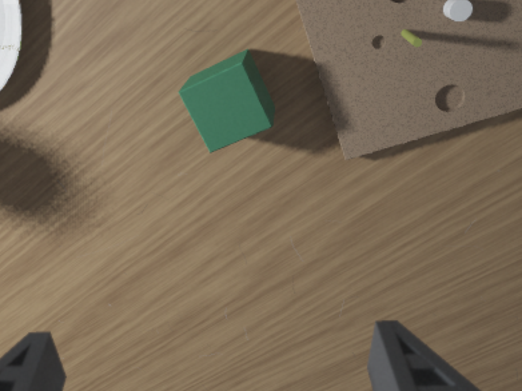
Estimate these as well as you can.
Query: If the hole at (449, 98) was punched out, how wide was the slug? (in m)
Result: 0.017 m
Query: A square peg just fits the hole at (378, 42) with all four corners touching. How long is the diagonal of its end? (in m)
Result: 0.008 m
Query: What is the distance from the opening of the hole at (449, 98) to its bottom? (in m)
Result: 0.004 m
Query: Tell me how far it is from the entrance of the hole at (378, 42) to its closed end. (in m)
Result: 0.003 m
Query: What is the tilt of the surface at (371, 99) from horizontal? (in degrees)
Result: 0°
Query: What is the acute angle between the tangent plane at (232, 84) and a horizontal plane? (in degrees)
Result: 0°
